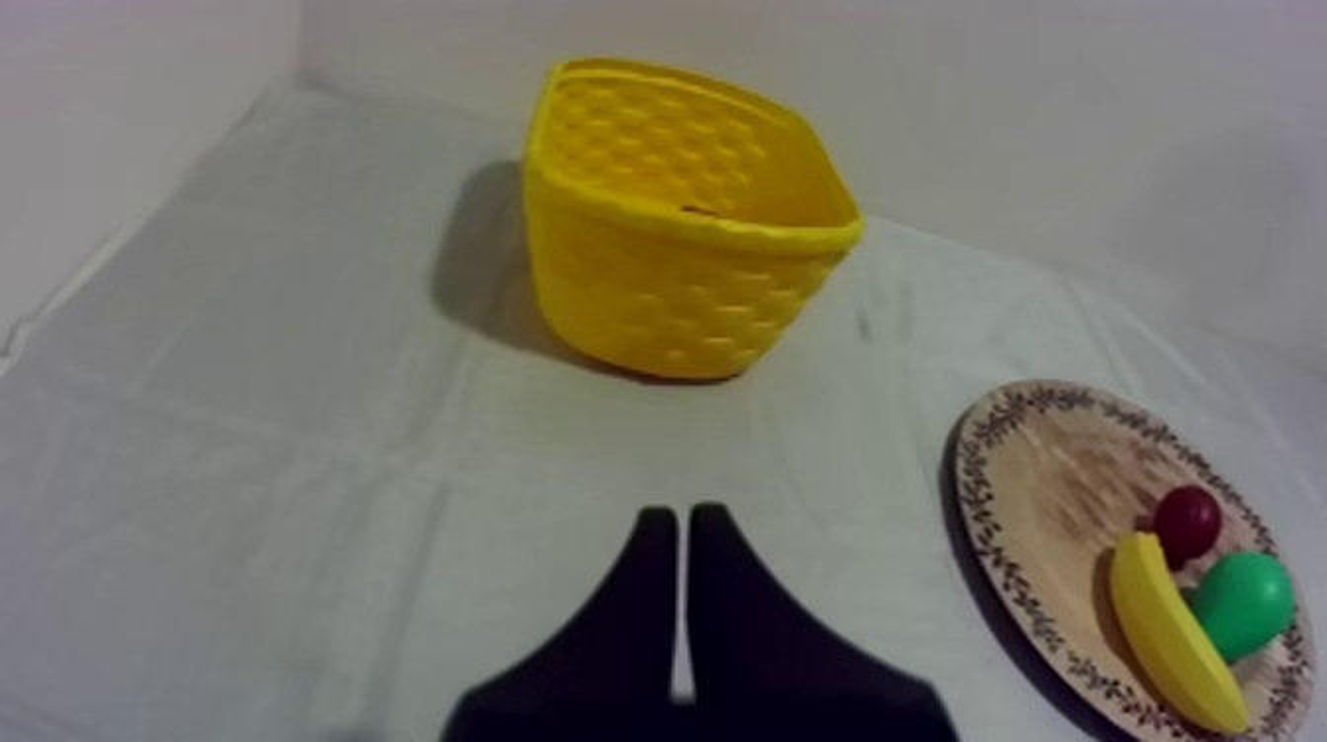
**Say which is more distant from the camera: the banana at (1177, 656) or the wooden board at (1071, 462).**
the wooden board

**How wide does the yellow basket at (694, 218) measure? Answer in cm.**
16.8 cm

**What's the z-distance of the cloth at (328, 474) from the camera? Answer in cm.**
33.3 cm

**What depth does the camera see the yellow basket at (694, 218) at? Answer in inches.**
14.2 in

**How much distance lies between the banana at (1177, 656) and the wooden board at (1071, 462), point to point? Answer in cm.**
18.4 cm

